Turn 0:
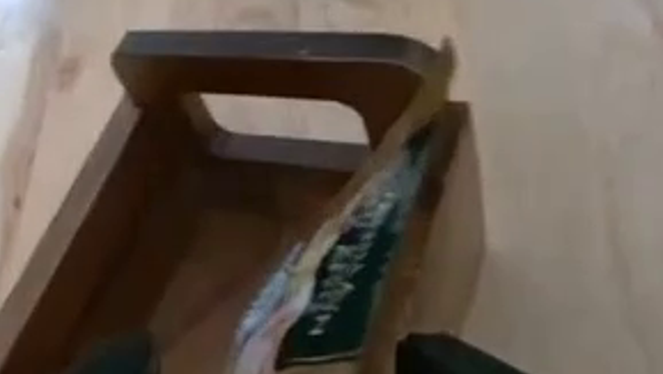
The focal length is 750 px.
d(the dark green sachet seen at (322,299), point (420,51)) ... 5.2 centimeters.
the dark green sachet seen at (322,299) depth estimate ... 10.7 centimeters.
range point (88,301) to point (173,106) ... 4.8 centimeters.
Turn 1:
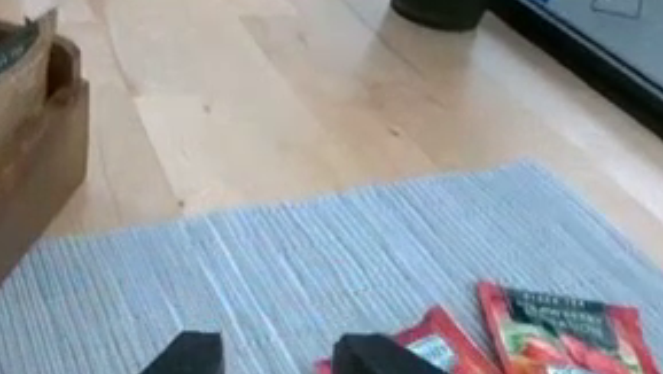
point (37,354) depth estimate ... 23.5 centimeters.
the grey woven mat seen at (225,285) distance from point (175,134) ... 10.8 centimeters.
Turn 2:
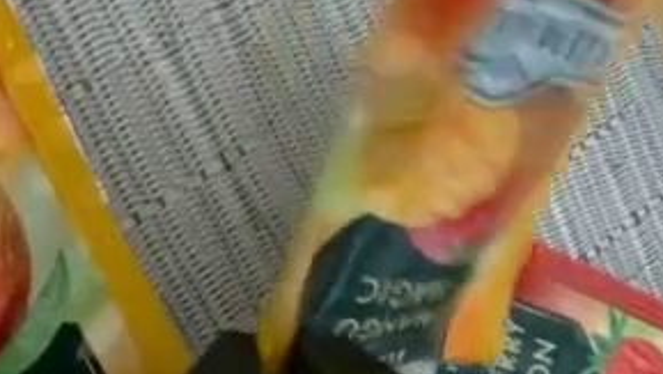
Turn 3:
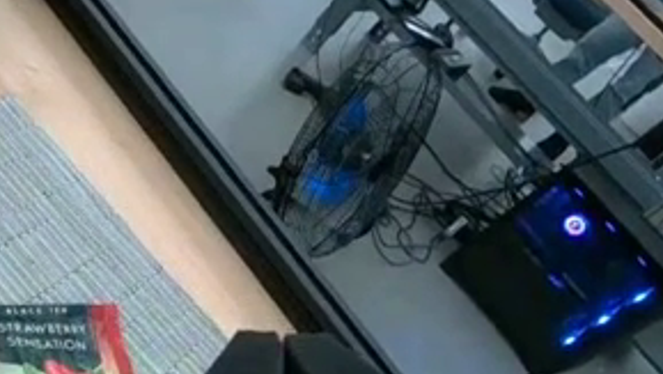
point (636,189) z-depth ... 226.1 centimeters.
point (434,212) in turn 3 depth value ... 244.4 centimeters.
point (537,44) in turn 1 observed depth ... 55.6 centimeters.
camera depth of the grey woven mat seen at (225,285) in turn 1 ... 28.5 centimeters.
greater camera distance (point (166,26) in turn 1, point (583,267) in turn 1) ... Point (166,26) in turn 1.
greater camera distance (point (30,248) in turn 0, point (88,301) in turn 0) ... Point (30,248) in turn 0.
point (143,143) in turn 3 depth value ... 36.7 centimeters.
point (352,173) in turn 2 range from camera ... 10.7 centimeters.
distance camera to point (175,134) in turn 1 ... 36.3 centimeters.
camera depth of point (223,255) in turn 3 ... 35.2 centimeters.
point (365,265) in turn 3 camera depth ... 201.6 centimeters.
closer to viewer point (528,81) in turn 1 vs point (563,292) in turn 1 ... Point (563,292) in turn 1.
